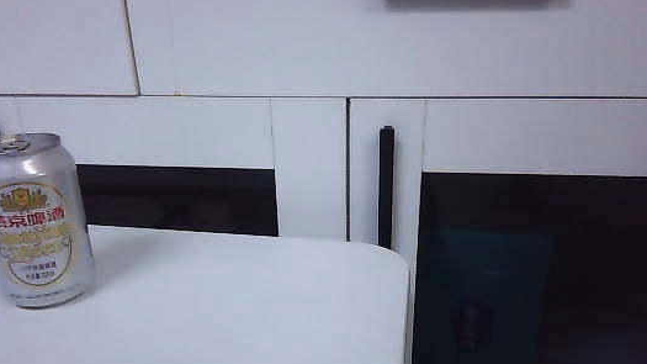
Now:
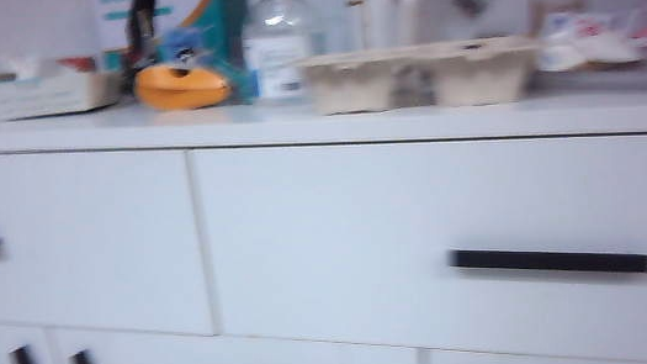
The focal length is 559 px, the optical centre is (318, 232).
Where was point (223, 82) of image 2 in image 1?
out of view
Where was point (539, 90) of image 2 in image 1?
out of view
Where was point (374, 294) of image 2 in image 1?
[300, 35]
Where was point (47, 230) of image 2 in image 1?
out of view
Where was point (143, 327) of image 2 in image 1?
[57, 90]
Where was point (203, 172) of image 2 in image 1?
out of view
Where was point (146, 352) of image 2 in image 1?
[60, 120]
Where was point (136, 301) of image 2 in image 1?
[48, 58]
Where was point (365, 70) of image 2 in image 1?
out of view
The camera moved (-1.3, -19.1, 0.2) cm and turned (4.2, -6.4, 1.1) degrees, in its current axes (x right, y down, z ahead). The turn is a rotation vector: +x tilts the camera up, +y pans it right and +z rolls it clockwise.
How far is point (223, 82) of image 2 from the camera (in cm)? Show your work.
Match in image 1: out of view, so can't triangulate
Depth ≈ 58.1 cm
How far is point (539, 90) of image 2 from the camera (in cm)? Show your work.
Match in image 1: out of view, so can't triangulate
Depth ≈ 51.1 cm
